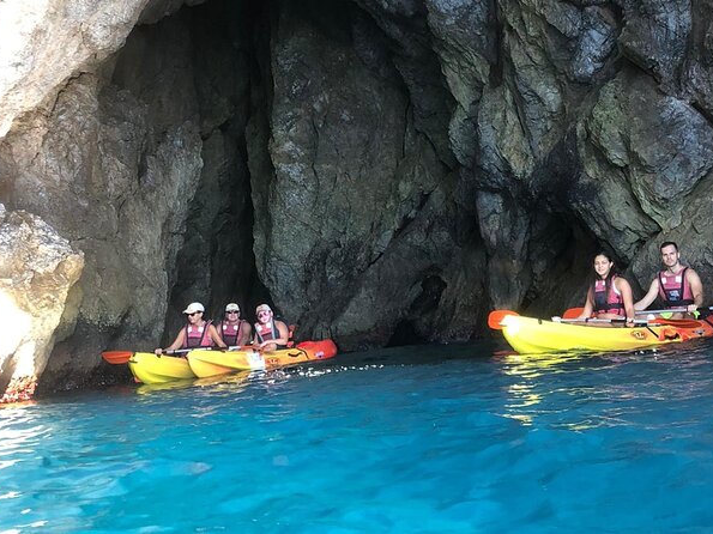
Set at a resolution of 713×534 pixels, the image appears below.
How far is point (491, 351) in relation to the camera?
37.6 ft

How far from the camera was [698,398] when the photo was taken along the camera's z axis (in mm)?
5462

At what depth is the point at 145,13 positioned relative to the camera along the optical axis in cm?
1226

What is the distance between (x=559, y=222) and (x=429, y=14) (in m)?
4.81

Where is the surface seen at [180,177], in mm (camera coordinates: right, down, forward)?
(-3369, -1708, 13637)

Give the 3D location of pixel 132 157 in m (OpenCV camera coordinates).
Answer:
(-3.95, -1.93, 12.57)

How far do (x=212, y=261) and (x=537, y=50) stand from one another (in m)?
9.22

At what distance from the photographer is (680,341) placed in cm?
953

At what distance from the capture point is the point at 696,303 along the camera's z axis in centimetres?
1050

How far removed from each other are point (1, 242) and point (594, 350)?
299 inches

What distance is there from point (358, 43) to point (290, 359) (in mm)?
8488

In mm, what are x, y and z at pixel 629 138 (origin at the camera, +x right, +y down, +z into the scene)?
(4309, -2031, 11168)

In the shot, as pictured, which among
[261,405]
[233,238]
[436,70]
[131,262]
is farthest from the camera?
[233,238]

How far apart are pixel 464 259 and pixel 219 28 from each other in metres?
8.18

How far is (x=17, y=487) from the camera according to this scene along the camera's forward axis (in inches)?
174

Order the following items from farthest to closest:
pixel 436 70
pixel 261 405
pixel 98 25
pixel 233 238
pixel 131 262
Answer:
pixel 233 238, pixel 436 70, pixel 131 262, pixel 98 25, pixel 261 405

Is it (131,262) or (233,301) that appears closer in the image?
(131,262)

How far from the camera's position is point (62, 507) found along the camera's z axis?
3942 mm

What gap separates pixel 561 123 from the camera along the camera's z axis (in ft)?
40.4

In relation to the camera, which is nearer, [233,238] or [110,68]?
[110,68]

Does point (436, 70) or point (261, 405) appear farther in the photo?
point (436, 70)

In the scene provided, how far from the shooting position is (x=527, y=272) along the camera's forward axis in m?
14.8

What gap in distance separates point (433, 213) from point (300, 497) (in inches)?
517
